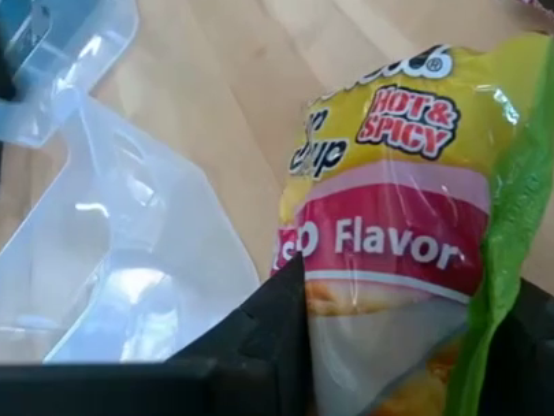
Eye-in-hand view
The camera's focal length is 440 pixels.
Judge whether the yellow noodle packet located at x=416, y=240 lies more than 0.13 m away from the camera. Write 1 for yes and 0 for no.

0

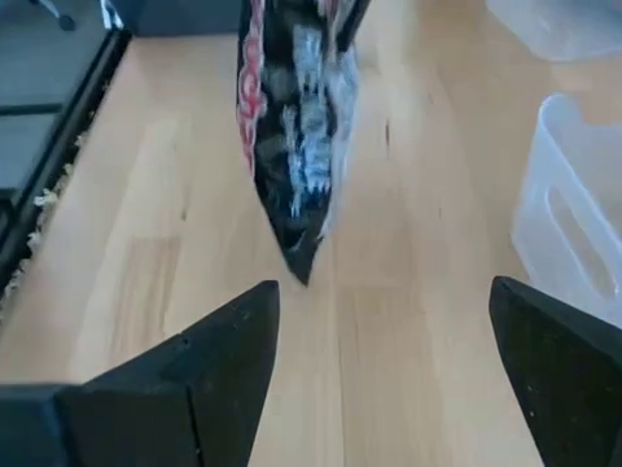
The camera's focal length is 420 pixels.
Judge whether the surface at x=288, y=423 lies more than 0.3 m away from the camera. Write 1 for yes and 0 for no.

0

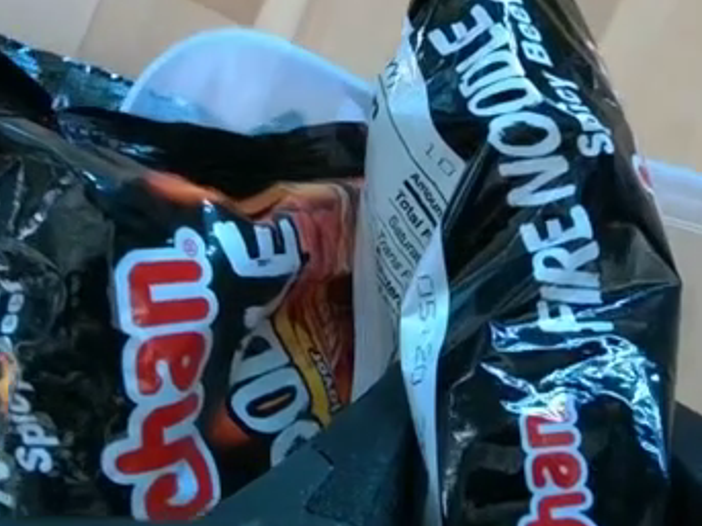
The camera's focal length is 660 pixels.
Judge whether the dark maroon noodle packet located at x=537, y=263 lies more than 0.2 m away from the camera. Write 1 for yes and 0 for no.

0

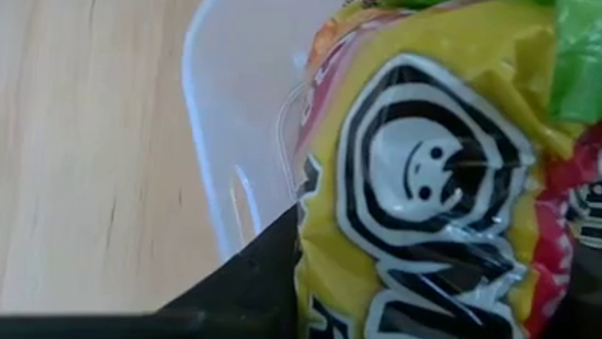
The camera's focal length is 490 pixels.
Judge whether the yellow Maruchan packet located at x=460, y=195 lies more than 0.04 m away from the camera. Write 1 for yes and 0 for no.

1

